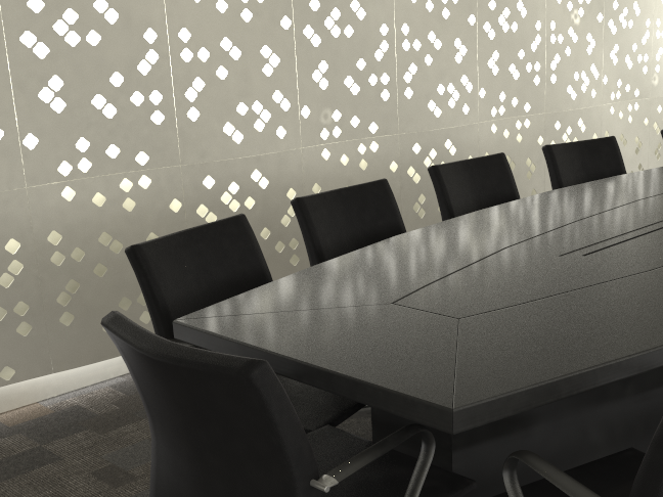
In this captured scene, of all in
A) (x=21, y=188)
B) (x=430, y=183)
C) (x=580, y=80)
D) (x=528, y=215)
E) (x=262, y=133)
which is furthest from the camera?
(x=580, y=80)

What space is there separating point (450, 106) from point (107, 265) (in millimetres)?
2024

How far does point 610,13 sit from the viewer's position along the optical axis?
5323mm

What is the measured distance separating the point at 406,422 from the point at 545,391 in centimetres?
48

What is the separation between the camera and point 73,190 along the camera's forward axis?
3245mm

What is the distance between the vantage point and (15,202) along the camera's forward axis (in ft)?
9.99

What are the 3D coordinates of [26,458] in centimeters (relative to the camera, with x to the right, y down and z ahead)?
(-92, 64, 279)

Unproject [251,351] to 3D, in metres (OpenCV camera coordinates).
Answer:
(-0.15, 0.19, 1.66)

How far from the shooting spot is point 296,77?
12.4 ft

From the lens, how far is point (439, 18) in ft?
14.3

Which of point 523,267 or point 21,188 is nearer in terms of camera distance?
point 523,267

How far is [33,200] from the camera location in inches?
122

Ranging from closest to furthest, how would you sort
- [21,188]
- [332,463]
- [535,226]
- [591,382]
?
1. [591,382]
2. [332,463]
3. [535,226]
4. [21,188]

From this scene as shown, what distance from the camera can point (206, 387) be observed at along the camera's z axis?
1.35 meters

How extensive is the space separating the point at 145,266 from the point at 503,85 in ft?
10.2

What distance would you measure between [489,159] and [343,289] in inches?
60.8

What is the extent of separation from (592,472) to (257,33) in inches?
97.5

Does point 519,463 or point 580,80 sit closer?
point 519,463

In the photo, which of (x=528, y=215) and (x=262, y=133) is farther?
(x=262, y=133)

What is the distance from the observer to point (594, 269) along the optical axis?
2045mm

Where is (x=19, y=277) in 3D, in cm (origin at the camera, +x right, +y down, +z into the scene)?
(-103, 10, 309)

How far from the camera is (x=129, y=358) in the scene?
1.54 meters

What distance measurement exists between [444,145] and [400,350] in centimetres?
297
